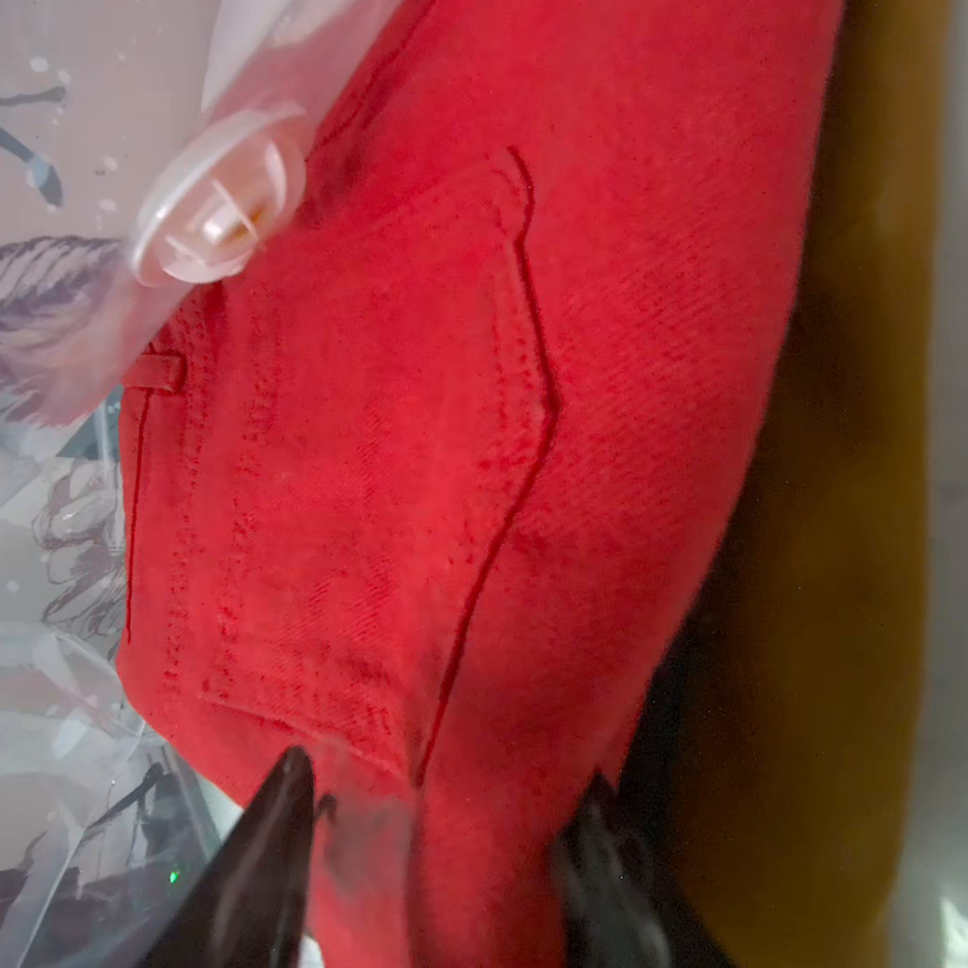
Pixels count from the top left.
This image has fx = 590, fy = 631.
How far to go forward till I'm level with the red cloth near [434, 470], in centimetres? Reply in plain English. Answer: Ignoring sideways offset, the red cloth near [434, 470] is ahead of the fingertips along the tool axis by 3.6 centimetres.
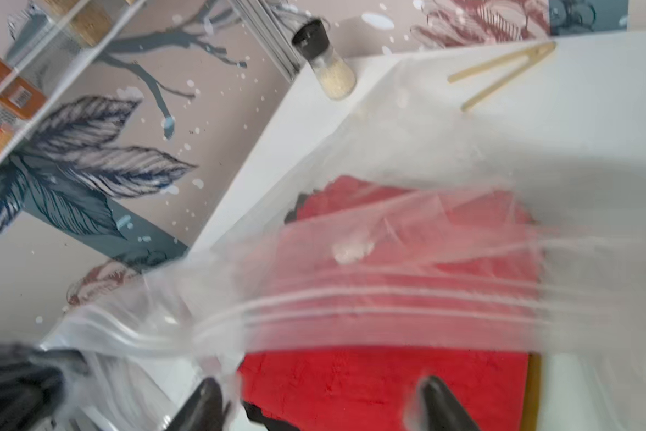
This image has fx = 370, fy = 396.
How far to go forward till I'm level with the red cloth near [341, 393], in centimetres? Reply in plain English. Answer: Ignoring sideways offset, the red cloth near [341, 393] is ahead of the fingertips along the tool axis by 15.3 centimetres.
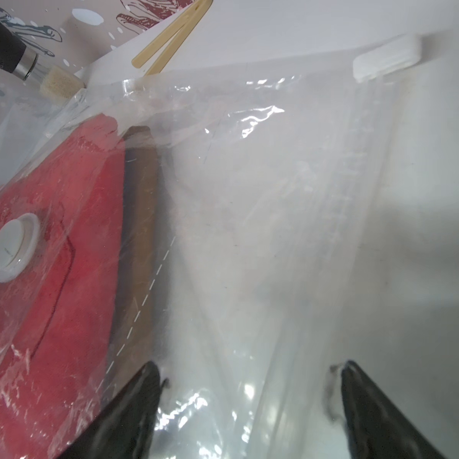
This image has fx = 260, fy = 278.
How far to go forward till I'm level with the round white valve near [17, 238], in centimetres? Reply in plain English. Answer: Ignoring sideways offset, the round white valve near [17, 238] is ahead of the fingertips along the tool axis by 11.1 centimetres.
